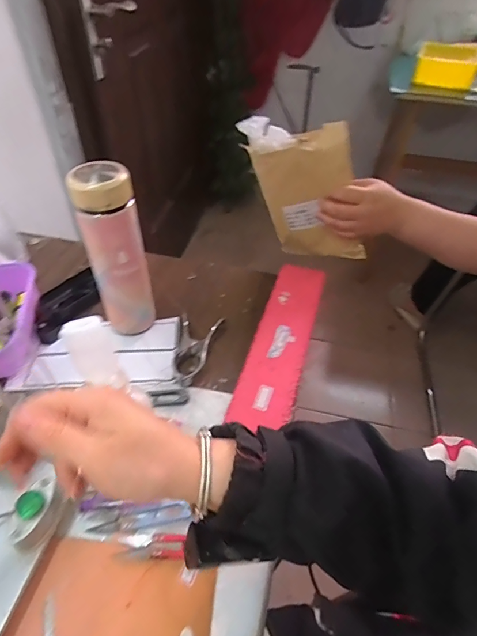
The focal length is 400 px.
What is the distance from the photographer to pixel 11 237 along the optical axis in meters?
0.614

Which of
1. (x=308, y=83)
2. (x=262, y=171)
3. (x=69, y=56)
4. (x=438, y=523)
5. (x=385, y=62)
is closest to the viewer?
(x=438, y=523)

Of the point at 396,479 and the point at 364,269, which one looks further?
the point at 364,269

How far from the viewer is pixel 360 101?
159.0 centimetres

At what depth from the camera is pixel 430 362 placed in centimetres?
136.8

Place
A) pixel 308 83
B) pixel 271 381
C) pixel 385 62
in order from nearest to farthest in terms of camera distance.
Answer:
pixel 271 381, pixel 385 62, pixel 308 83

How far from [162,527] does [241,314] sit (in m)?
0.307

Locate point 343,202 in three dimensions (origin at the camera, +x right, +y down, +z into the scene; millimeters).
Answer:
(151, -167, 571)

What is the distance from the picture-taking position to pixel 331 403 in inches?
68.68

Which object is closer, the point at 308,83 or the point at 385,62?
the point at 385,62

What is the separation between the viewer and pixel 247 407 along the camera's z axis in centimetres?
46.5

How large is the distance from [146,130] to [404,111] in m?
0.797

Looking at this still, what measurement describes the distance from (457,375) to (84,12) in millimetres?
1436

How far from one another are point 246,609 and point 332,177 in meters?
0.518

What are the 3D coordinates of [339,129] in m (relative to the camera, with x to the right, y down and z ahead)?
(0.135, -0.252, 0.530)

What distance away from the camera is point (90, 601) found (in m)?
0.340

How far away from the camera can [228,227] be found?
74.41 inches

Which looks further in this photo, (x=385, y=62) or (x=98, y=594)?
(x=385, y=62)

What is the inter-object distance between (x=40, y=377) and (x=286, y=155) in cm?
45.3

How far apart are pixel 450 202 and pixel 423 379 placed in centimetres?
91.3

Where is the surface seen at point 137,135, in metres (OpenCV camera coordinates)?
(-0.300, -0.544, 1.182)

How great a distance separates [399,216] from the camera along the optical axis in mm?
588

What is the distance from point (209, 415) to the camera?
47.1 centimetres
